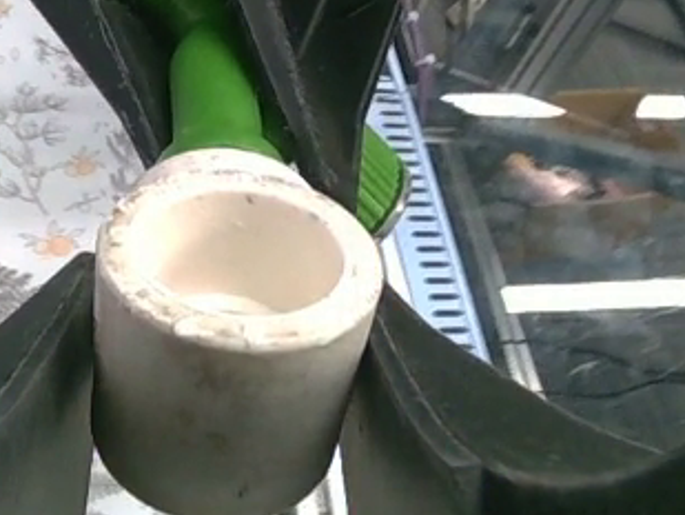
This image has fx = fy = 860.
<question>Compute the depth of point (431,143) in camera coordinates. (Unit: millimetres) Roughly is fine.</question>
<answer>607 millimeters</answer>
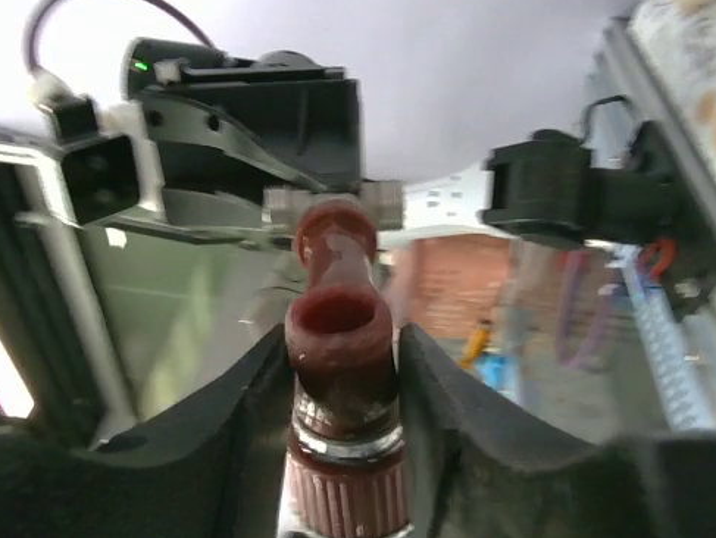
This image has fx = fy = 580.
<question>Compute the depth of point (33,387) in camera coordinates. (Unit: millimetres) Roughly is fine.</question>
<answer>3053 millimeters</answer>
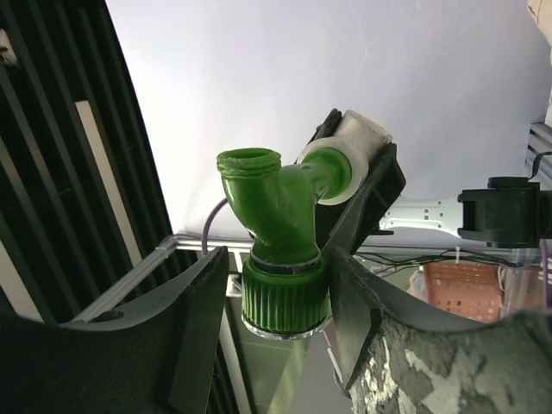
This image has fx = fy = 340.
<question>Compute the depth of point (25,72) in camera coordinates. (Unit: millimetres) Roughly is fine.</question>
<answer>1642 millimeters</answer>
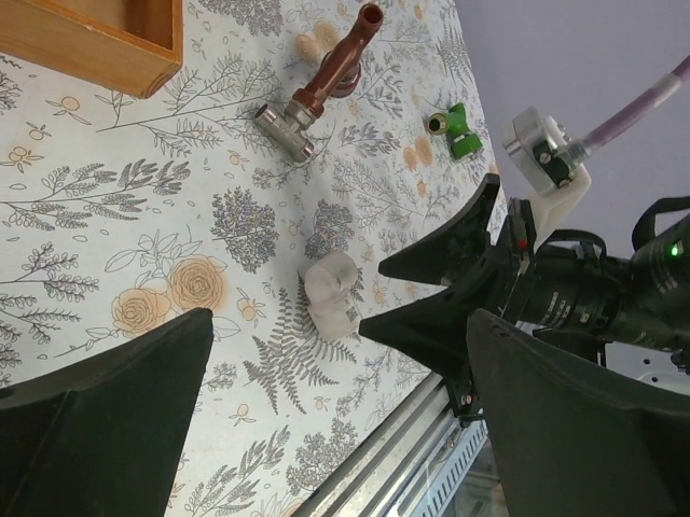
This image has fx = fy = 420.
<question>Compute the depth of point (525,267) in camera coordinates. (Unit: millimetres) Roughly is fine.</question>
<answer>240 millimeters</answer>
